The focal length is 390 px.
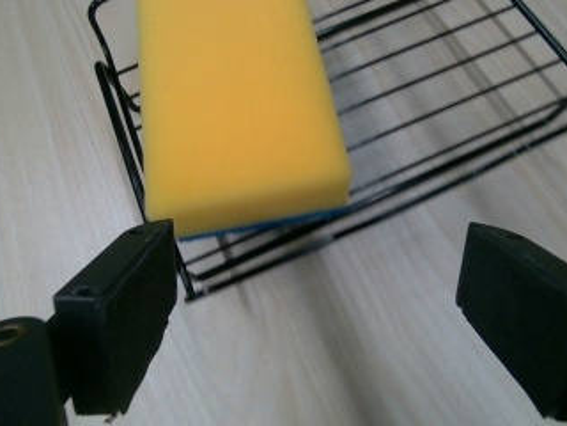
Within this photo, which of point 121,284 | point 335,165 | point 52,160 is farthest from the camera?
point 52,160

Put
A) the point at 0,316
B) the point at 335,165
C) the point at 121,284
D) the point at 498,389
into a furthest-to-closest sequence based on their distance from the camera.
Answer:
the point at 0,316 > the point at 498,389 > the point at 335,165 > the point at 121,284

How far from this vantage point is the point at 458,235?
18.3cm

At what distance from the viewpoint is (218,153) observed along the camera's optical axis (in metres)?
0.132

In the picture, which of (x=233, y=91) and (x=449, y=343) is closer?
(x=233, y=91)

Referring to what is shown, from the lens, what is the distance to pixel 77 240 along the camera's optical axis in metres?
0.197

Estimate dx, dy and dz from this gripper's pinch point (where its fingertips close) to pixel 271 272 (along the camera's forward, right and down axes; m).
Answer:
(0.072, -0.013, 0.022)

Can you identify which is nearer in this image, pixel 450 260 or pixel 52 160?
pixel 450 260

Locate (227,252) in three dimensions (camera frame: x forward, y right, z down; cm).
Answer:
(18.9, -2.7, 2.0)

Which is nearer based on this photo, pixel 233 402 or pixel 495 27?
pixel 233 402

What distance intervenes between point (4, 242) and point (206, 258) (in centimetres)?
11.0

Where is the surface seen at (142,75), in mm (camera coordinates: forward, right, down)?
(147, -54, -53)

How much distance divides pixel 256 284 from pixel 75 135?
13.7cm

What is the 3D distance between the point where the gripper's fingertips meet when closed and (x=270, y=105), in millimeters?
52

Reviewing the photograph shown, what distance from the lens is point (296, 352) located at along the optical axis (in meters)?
0.171

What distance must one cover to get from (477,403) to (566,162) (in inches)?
4.91

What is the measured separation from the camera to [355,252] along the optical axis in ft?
0.605

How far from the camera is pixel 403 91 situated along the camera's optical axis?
8.33 inches

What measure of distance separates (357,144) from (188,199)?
0.106 metres

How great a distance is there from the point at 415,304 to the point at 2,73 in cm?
27.6

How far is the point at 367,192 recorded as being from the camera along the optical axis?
195 mm

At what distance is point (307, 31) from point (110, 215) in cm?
13.3

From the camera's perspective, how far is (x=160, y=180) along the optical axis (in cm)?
13.1

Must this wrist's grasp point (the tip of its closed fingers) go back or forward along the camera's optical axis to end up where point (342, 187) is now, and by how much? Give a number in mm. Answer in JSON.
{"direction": "forward", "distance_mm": 18}

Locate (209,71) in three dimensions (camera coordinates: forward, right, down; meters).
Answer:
(0.143, -0.027, -0.053)

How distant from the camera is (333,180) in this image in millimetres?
128

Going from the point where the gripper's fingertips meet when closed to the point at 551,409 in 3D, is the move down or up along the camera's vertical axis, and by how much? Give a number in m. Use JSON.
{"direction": "down", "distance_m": 0.028}
